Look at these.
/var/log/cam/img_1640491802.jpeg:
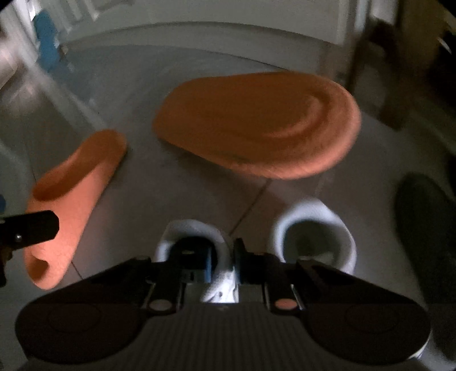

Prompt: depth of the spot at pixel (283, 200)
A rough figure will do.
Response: 0.21m

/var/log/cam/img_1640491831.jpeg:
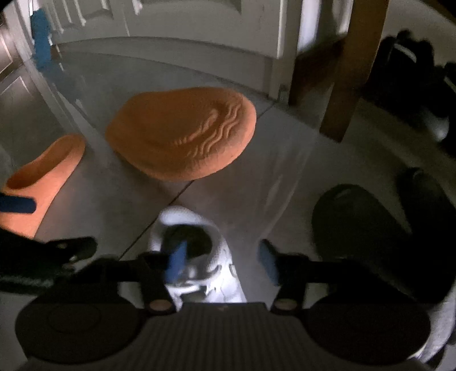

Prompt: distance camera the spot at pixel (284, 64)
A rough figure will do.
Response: 0.27m

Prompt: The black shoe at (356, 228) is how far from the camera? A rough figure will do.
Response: 0.19m

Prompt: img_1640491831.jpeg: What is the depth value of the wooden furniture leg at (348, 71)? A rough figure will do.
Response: 0.19m

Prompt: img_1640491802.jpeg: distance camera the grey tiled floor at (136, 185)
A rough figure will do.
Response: 0.25m

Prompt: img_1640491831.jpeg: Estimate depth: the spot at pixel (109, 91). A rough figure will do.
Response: 0.38m

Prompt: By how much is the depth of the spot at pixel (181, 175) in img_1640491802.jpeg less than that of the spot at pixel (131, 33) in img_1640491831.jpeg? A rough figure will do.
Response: 0.14m

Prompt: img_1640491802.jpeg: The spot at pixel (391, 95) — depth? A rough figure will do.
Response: 0.20m

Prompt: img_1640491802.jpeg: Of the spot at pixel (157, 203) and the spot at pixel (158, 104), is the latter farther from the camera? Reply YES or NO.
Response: YES

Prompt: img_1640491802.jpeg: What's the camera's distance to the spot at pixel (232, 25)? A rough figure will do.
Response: 0.29m

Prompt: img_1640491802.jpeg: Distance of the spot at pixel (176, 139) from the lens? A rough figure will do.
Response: 0.23m

